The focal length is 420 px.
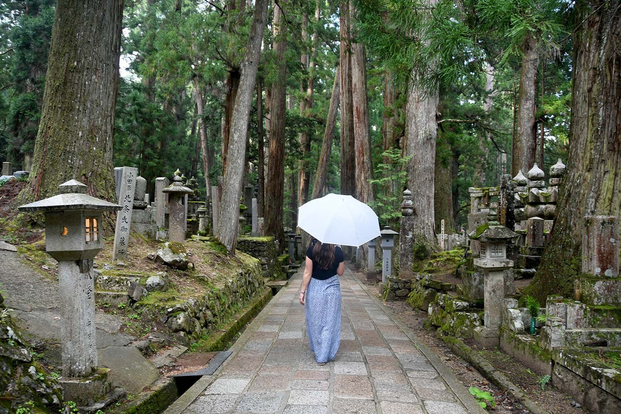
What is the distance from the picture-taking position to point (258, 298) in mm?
9617

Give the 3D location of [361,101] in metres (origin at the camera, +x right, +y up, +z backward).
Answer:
(2.02, 4.22, -16.86)

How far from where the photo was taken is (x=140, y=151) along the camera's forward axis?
878 inches

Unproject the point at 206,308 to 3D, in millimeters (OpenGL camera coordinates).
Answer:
(-1509, -1473, -6148)

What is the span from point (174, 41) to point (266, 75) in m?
3.03

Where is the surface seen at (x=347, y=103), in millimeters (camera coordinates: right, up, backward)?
(1596, 4468, -18203)

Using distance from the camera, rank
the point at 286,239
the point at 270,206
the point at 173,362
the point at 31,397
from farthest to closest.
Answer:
1. the point at 286,239
2. the point at 270,206
3. the point at 173,362
4. the point at 31,397

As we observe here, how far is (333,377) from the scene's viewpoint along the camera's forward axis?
4.42 metres

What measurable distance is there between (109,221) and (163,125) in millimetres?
17292

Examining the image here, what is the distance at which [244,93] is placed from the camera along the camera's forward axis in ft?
33.5

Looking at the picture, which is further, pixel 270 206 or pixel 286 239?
pixel 286 239

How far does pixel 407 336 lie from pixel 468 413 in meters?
2.79

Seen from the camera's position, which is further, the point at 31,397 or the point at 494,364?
the point at 494,364

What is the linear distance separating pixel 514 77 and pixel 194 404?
23.9 meters

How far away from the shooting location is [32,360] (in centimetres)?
300

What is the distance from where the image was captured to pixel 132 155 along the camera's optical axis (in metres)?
22.1

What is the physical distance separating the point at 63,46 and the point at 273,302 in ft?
20.3

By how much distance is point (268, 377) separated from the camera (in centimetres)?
438

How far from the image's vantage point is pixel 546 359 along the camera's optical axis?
4344 mm

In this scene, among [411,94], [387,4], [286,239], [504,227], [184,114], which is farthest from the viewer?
[184,114]

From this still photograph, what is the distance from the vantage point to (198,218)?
15633 mm

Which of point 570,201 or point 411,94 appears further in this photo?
point 411,94

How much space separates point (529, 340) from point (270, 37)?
41.6 ft
